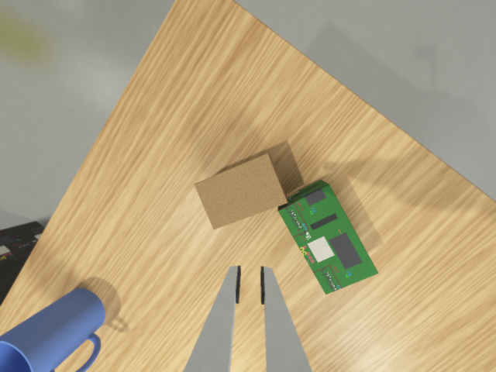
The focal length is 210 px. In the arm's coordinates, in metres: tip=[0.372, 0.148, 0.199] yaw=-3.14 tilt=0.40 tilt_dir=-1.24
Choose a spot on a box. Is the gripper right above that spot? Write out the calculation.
Box: pixel (242, 191)
Going straight down, the gripper lands at: (268, 206)
Gap right in the picture ≈ -0.030 m
Gap up in the picture ≈ 0.028 m
Picture right, in the arm's axes = (cos(yaw), sin(yaw)) = (cos(-3.14), sin(-3.14)) = (-1.000, -0.002)
Picture up, in the arm's axes = (-sin(yaw), cos(yaw)) = (0.002, -1.000)
Move = gap right · picture right + gap up · picture up = -0.030 · (-1.000, -0.002) + 0.028 · (0.002, -1.000) = (0.030, -0.028) m
Goal = tip + move = (0.372, 0.148) + (0.030, -0.028) = (0.402, 0.120) m
Distance to move = √(0.030² + (-0.028)²) = 0.041 m
Lined up (within 0.02 m)? 0.041 ≥ 0.02, so no
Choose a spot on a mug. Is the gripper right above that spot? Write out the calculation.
Mug: pixel (53, 334)
Going straight down, the gripper lands at: (268, 206)
Gap right in the picture ≈ -0.298 m
Gap up in the picture ≈ -0.191 m
Picture right, in the arm's axes = (cos(yaw), sin(yaw)) = (cos(-3.14), sin(-3.14)) = (-1.000, -0.002)
Picture up, in the arm's axes = (-sin(yaw), cos(yaw)) = (0.002, -1.000)
Move = gap right · picture right + gap up · picture up = -0.298 · (-1.000, -0.002) + (-0.191) · (0.002, -1.000) = (0.298, 0.192) m
Goal = tip + move = (0.372, 0.148) + (0.298, 0.192) = (0.670, 0.340) m
Distance to move = √(0.298² + 0.192²) = 0.354 m
Lined up (within 0.02 m)? 0.354 ≥ 0.02, so no
